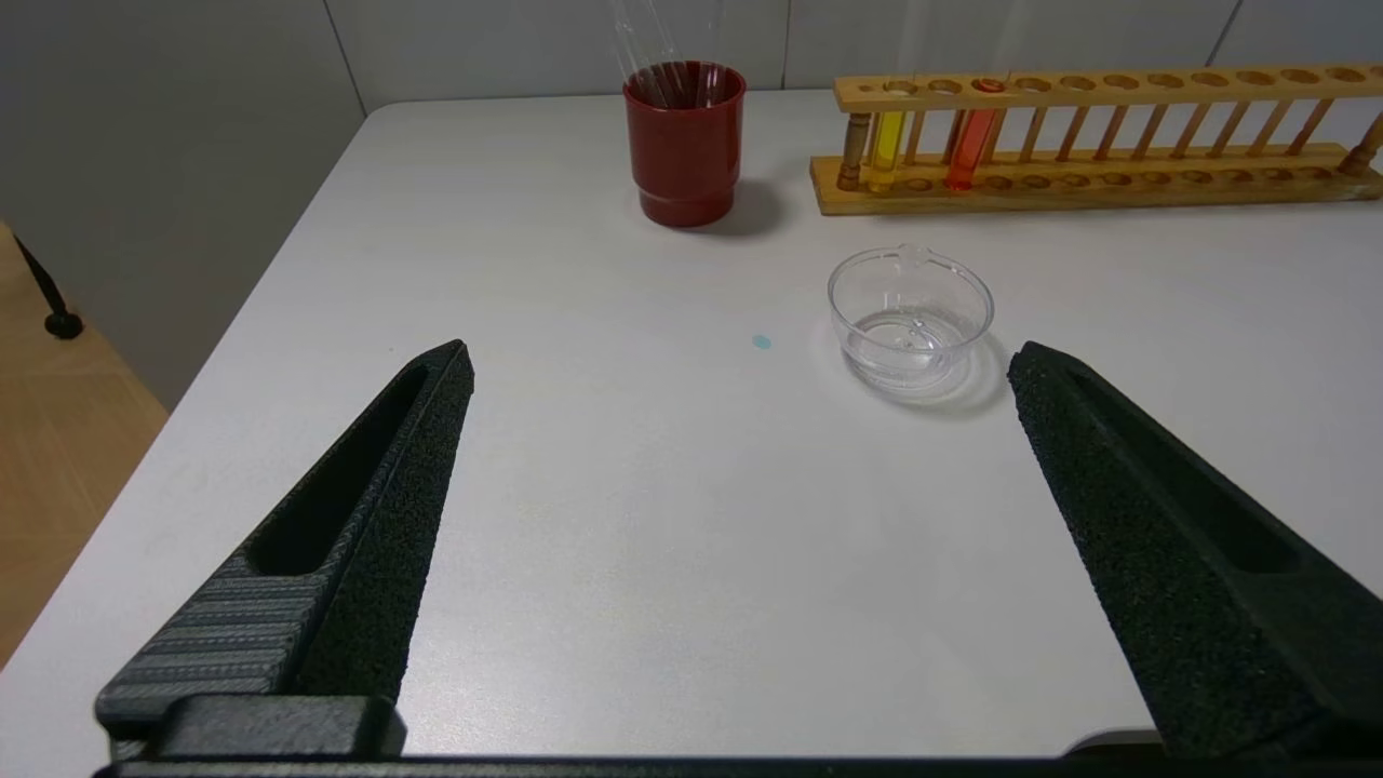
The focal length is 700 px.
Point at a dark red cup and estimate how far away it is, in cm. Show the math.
Position in the image: (684, 138)
Endpoints: (631, 154), (739, 144)
Span in the image = √((739 − 631)² + (154 − 144)²) = 108 px
Physical span ≈ 7.3 cm
Depth = focal length × physical span / span in the image = 700 × 7.3 / 108 = 47.3 cm
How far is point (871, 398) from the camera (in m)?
0.382
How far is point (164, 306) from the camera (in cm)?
84.5
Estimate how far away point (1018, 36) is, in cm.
63.6
